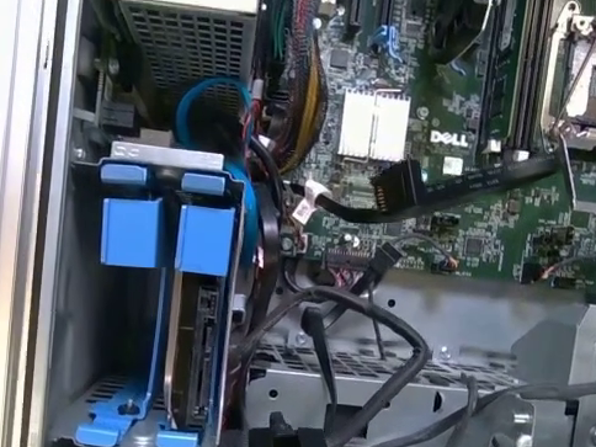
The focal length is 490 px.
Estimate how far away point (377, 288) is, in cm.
33.7
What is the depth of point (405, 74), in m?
0.323
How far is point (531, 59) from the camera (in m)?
0.320
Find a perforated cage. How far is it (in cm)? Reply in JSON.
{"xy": [196, 38], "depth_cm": 20.1}
